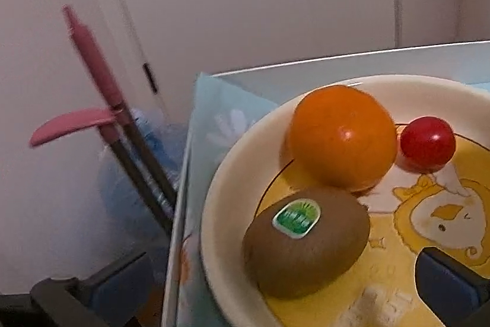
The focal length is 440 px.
With col = int(2 * x / width), which index would the red cherry tomato at (426,143) get, column 0 or column 1? -> Column 1.
When the large orange at (343,135) is pulled away from the red cherry tomato at (426,143), which side of the large orange at (343,135) goes last, right or left? -> Right.
Trimming the image upward from its lower edge, which of the large orange at (343,135) or the kiwi is the first to be trimmed off? -> The kiwi.
To keep the large orange at (343,135) in view, which half of the photo should you cover, the right or left? -> Left.
